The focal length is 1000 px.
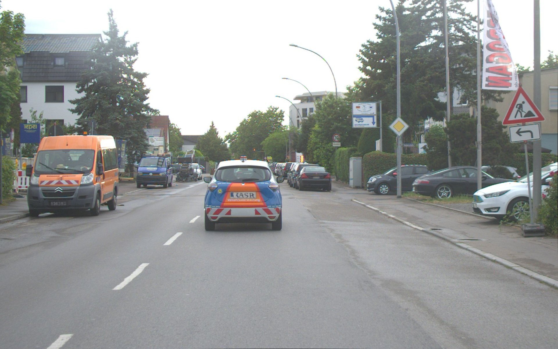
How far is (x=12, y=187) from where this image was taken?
37.6m

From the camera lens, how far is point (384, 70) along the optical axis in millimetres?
59956

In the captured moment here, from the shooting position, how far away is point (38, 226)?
24.1 metres

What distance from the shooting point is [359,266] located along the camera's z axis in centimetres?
1446

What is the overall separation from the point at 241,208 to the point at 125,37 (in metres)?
54.9

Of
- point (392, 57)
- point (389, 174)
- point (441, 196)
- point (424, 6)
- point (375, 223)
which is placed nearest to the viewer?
point (375, 223)

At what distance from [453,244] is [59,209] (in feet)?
47.7

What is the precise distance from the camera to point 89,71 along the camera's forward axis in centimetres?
7320

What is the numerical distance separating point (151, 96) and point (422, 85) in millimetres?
27829

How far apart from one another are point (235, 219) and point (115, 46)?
54.5 m

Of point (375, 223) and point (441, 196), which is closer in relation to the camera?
point (375, 223)

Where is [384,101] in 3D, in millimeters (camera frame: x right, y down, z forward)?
(5606, -3617, 52163)

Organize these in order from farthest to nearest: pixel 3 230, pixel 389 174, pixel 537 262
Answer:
1. pixel 389 174
2. pixel 3 230
3. pixel 537 262

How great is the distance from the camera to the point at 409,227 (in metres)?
23.2

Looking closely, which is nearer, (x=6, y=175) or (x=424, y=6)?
(x=6, y=175)

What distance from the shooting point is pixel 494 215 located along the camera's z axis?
83.0 feet

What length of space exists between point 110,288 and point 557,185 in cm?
1390

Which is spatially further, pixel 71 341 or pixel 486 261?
pixel 486 261

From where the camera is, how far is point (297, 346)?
8.27 metres

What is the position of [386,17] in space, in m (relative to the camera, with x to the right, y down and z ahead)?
(6.70, -9.40, 61.28)

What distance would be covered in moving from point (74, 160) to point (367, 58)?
32111 millimetres

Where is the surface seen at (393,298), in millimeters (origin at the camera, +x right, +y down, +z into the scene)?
(1309, 1424, 11160)

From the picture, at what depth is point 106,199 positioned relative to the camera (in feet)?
97.7
